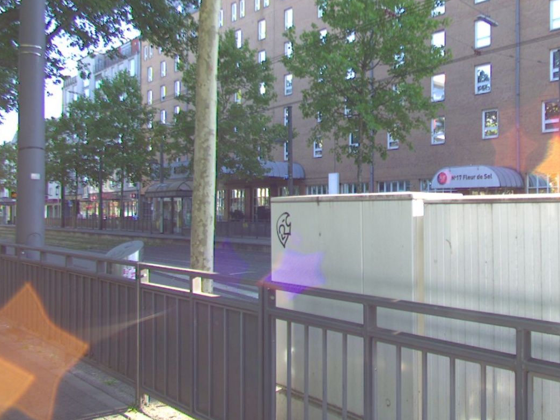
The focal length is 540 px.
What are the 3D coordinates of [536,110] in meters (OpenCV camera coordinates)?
(14.36, -5.47, 28.22)

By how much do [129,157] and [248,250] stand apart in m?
19.2

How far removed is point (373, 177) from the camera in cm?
3813

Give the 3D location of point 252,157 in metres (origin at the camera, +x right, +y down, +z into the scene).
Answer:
(-1.56, -3.04, 32.94)

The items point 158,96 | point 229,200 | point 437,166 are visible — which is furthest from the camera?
point 158,96

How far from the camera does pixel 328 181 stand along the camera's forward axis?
41.8 metres

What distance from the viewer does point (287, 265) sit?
17074 mm

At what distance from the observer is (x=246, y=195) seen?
5073 cm

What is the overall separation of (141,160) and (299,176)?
12115 mm

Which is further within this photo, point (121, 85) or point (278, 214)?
point (121, 85)

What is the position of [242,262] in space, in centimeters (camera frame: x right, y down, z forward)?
(-123, 172, 1861)

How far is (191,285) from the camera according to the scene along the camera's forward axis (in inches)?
425

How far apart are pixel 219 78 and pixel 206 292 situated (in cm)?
606

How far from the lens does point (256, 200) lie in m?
50.1

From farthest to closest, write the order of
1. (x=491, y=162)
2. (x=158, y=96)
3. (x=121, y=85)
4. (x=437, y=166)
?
(x=158, y=96) > (x=121, y=85) > (x=437, y=166) > (x=491, y=162)

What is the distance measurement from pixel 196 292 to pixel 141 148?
108 feet

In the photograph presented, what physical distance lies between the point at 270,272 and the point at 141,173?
99.1 feet

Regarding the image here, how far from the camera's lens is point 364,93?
20.4 metres

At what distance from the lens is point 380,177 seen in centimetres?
3760

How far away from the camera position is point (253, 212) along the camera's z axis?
50.5 meters

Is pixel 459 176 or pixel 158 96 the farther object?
pixel 158 96

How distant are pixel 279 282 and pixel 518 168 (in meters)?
21.7

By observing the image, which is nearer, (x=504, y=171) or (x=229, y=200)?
(x=504, y=171)
